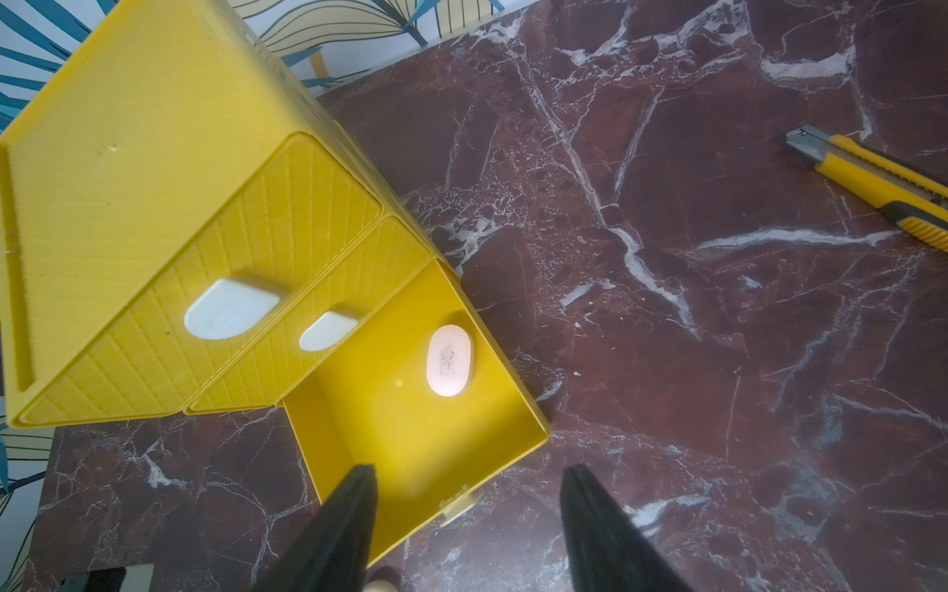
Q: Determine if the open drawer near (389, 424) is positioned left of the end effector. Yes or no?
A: yes
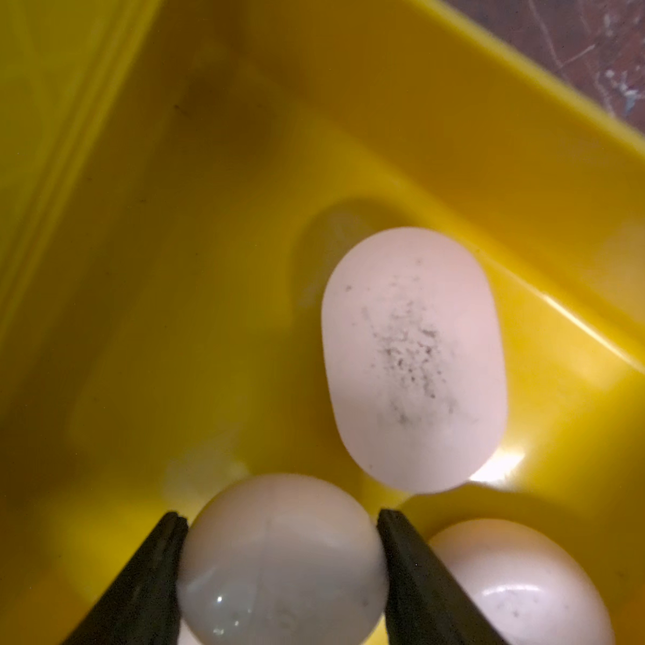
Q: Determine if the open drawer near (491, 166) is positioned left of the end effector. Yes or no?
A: no
